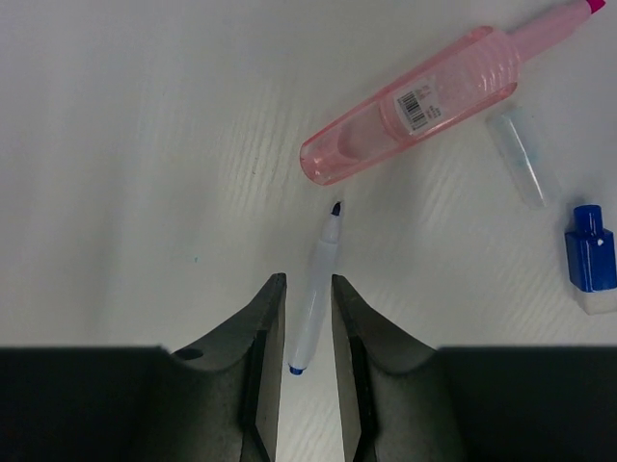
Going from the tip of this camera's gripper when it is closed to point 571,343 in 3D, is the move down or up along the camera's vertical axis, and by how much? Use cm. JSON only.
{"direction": "down", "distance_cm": 2.9}

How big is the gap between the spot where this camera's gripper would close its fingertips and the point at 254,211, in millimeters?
45

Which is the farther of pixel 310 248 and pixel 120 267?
pixel 120 267

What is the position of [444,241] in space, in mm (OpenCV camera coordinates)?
(57, 3, 162)

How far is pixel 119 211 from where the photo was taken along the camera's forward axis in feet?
0.604

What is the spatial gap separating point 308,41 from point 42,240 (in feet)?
0.553

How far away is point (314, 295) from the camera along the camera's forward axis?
7.04 inches

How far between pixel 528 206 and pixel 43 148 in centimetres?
22.2

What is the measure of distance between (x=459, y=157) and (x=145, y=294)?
0.165 m

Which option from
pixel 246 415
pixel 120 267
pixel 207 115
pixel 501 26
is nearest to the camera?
pixel 246 415

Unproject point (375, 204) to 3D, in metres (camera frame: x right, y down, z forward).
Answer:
(0.027, -0.013, 0.162)

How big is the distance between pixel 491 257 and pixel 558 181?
3.9cm

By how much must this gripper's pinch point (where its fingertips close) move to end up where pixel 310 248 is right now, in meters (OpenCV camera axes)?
(0.001, -0.013, 0.024)

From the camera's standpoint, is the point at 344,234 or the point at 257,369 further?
the point at 344,234

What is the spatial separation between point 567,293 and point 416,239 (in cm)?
6.8

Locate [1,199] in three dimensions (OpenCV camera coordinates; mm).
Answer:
(-162, -18, 194)

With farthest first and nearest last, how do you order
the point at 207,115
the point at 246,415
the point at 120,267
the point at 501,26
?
1. the point at 120,267
2. the point at 207,115
3. the point at 501,26
4. the point at 246,415

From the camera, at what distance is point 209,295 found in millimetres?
189

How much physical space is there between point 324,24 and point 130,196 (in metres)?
0.117

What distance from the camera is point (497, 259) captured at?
16.0 centimetres

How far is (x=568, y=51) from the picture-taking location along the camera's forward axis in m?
0.135

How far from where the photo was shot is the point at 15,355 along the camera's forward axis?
0.112 ft

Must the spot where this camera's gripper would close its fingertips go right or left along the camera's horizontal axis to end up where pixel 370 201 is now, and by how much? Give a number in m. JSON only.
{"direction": "right", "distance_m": 0.027}

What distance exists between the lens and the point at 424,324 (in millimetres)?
174

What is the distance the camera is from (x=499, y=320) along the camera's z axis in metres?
0.168

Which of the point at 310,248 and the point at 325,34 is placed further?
the point at 310,248

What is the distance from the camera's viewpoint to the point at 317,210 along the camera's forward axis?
167 mm
